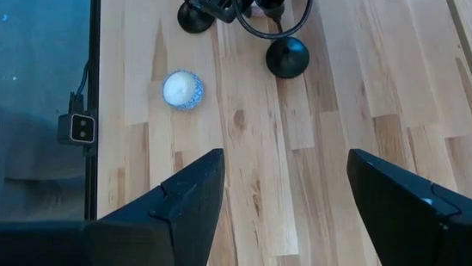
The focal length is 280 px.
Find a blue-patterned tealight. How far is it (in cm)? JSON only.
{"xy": [182, 84], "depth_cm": 43.8}
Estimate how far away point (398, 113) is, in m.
0.407
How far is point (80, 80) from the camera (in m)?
0.507
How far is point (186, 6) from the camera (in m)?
0.480
